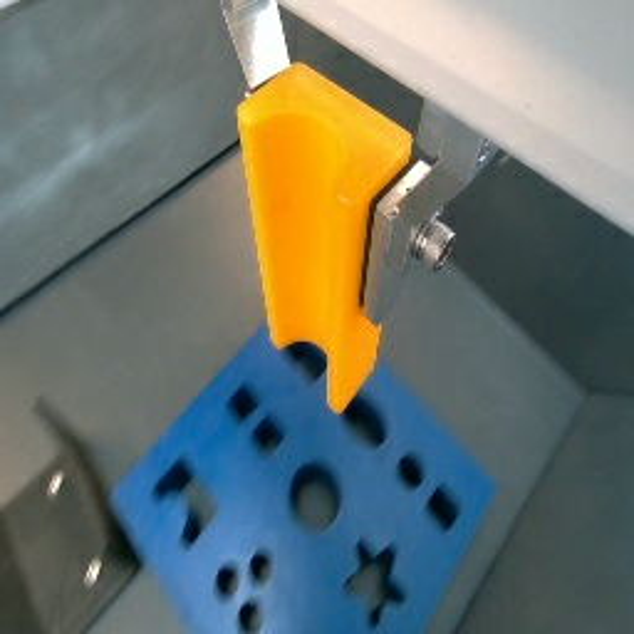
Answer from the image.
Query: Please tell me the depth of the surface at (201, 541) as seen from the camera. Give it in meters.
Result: 0.301 meters
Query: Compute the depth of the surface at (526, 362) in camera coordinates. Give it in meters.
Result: 0.423 meters
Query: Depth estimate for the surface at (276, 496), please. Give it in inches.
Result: 12.4 inches
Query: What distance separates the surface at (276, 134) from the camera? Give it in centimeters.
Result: 12.7 centimeters
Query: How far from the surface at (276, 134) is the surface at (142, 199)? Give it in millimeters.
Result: 429 millimeters
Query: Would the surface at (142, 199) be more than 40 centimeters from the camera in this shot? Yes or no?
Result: yes
